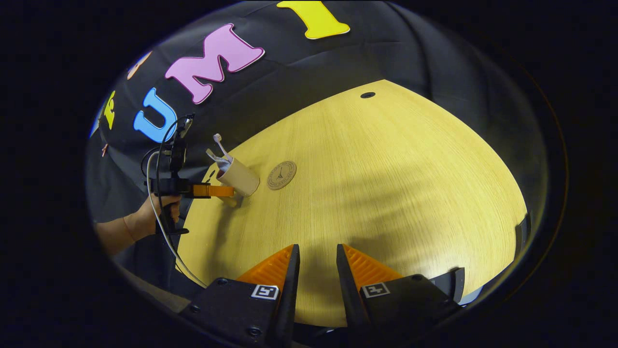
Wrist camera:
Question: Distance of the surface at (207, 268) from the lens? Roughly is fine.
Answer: 31 centimetres

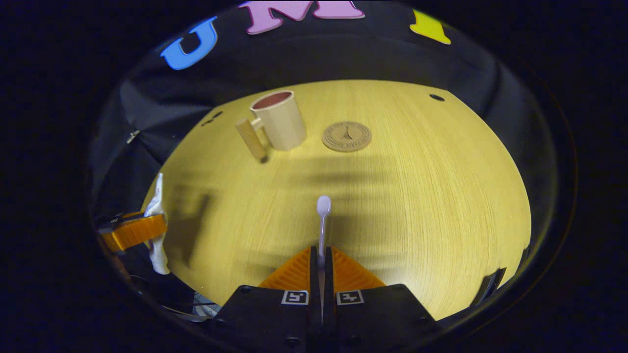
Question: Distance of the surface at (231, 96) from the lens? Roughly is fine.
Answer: 55 centimetres

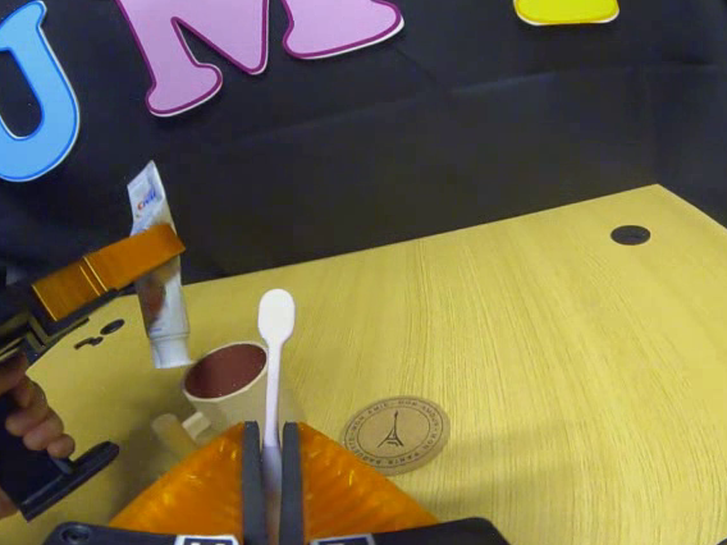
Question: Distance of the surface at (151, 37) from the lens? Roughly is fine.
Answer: 40 centimetres

